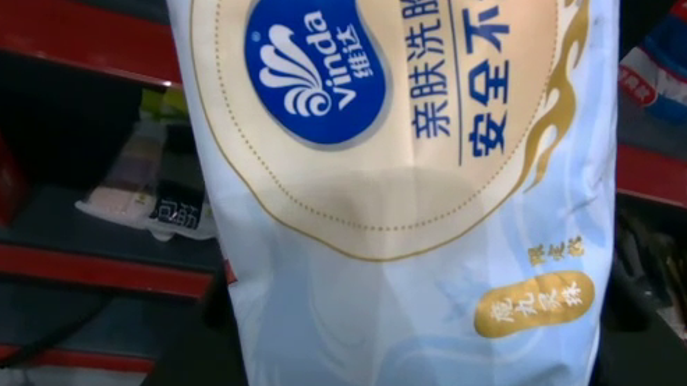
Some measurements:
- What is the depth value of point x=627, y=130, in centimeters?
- The camera is 39.2 centimetres from point x=627, y=130.
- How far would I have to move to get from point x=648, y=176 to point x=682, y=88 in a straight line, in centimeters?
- 8.2 centimetres or so.
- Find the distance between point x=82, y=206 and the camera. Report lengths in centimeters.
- That's 65.3 centimetres.
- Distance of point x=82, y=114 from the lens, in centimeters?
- The camera is 72.3 centimetres from point x=82, y=114.
